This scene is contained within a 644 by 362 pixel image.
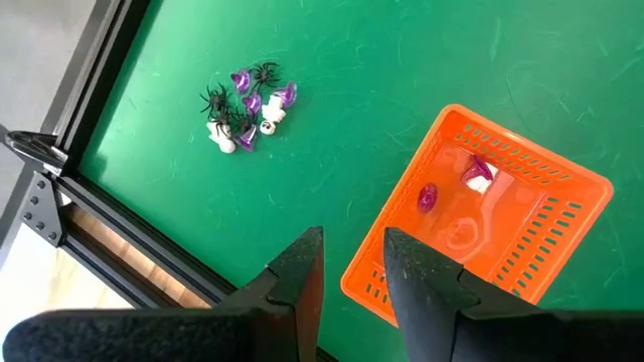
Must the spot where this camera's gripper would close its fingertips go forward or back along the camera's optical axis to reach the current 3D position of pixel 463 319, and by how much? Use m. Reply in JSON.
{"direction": "back", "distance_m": 0.053}

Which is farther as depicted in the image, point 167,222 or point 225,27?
point 167,222

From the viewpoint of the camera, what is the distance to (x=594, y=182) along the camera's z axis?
0.641 feet

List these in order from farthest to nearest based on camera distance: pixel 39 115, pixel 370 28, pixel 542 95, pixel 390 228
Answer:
1. pixel 39 115
2. pixel 370 28
3. pixel 542 95
4. pixel 390 228

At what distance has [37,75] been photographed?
58.62 inches

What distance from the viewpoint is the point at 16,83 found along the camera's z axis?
1.524 metres

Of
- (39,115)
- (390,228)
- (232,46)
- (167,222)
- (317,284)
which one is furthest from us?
(39,115)

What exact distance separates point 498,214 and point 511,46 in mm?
134

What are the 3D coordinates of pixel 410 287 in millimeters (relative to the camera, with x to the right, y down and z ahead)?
(21, 25, 80)

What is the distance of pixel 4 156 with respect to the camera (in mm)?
1550

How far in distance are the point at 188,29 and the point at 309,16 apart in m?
0.127

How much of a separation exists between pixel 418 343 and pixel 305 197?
23.1cm

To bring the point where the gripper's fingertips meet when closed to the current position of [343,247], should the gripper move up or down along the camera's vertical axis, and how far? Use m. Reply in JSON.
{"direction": "down", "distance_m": 0.039}

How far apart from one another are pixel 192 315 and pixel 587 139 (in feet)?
0.997

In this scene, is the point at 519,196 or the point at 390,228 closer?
the point at 390,228

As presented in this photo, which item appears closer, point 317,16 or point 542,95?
point 542,95

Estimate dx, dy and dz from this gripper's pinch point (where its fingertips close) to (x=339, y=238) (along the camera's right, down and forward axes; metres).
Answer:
(0.003, 0.031, 0.187)

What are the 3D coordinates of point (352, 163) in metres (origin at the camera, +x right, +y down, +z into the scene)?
(0.025, -0.018, 0.290)

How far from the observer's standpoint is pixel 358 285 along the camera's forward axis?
24.3 centimetres

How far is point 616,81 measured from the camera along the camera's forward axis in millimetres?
239

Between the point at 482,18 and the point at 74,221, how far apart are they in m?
0.461

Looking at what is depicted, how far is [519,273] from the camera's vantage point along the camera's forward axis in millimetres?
230

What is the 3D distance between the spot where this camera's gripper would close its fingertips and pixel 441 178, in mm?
183

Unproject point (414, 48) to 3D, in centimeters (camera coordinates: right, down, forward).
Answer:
(7.5, -11.4, 27.4)

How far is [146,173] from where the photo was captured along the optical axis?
0.345m

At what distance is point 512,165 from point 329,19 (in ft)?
0.644

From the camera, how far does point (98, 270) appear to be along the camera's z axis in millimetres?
343
